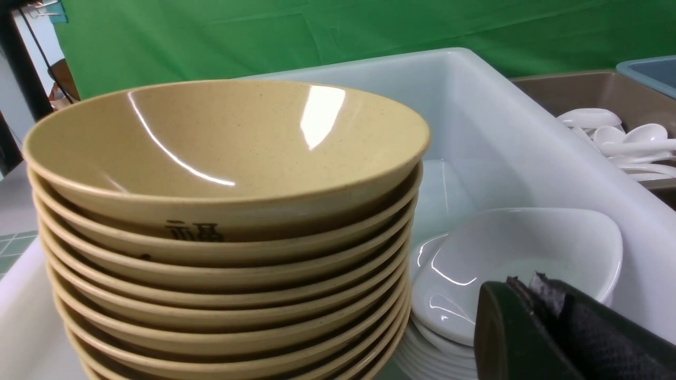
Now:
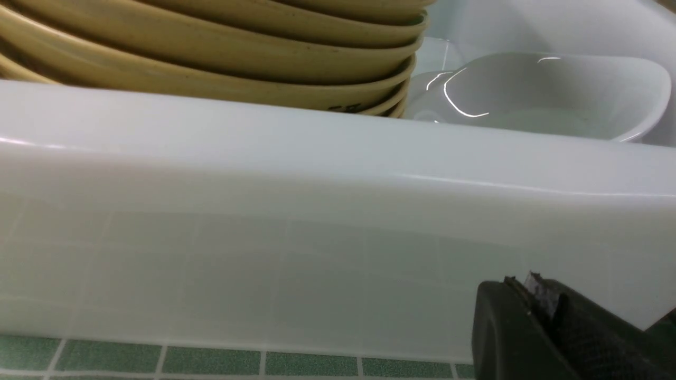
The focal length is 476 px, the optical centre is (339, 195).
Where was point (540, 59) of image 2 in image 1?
[513, 211]
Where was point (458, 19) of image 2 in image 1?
[447, 140]
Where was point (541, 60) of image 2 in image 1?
[515, 212]
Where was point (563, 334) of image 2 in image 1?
on the gripper
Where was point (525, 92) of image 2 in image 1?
[507, 246]
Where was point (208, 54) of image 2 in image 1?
[247, 348]
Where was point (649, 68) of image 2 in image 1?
[601, 219]
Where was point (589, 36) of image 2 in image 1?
[551, 178]
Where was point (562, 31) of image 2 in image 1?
[530, 169]
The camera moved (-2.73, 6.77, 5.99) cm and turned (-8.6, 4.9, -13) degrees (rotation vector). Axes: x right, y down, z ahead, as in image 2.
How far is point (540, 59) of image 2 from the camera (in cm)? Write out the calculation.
In image 1: (513, 211)
Lens distortion: small
Without the rotation = (513, 211) rotated by (8.6, -4.9, 13) degrees = (469, 174)
Disparity in y = 174 − 59 = 115 px
Pixels from centre = 174 − 195 = -21 px
Depth = (focal length × move down − pixels from centre × move ahead) / disparity = (476 × 6.77 − (-21) × 5.99) / 115 = (3222.52 − (-125.79)) / 115 = 3348.31 / 115 = 29.1 cm
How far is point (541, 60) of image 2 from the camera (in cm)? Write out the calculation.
In image 1: (515, 212)
Lens distortion: small
Without the rotation = (515, 212) rotated by (8.6, -4.9, 13) degrees = (470, 175)
Disparity in y = 175 − 60 = 115 px
Pixels from centre = 175 − 195 = -20 px
Depth = (focal length × move down − pixels from centre × move ahead) / disparity = (476 × 6.77 − (-20) × 5.99) / 115 = (3222.52 − (-119.8)) / 115 = 3342.32 / 115 = 29.1 cm
